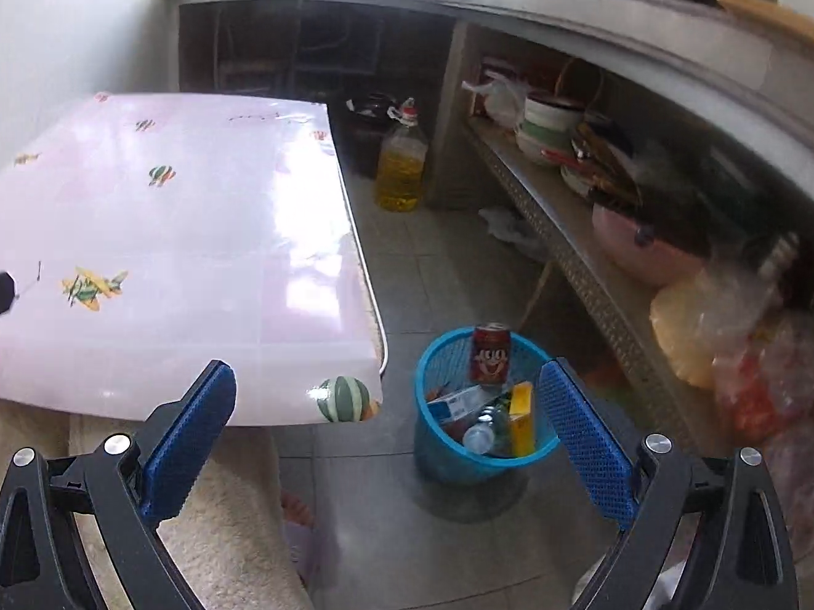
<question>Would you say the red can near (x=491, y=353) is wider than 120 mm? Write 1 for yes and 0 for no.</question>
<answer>0</answer>
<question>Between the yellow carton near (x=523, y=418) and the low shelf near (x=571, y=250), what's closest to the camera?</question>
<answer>the yellow carton</answer>
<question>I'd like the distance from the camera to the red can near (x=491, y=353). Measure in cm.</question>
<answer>54 cm</answer>
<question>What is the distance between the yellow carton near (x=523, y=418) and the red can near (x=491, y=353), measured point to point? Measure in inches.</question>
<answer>4 in</answer>
